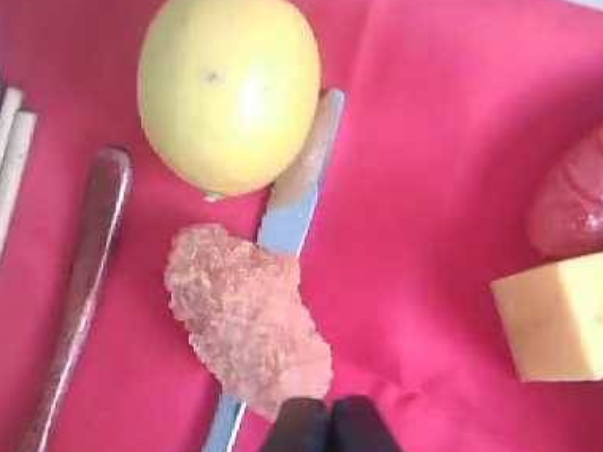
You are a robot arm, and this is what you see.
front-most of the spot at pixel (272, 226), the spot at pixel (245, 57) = the spot at pixel (245, 57)
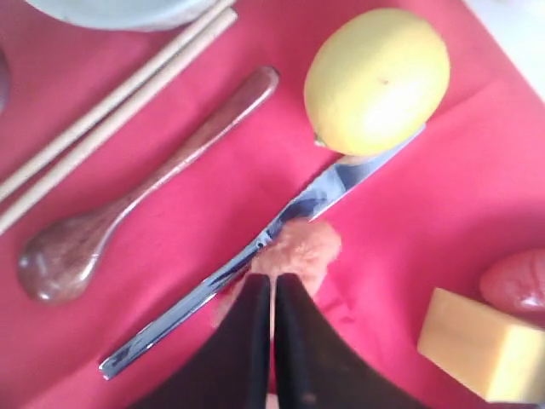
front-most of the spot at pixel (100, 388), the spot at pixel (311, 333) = the spot at pixel (311, 333)
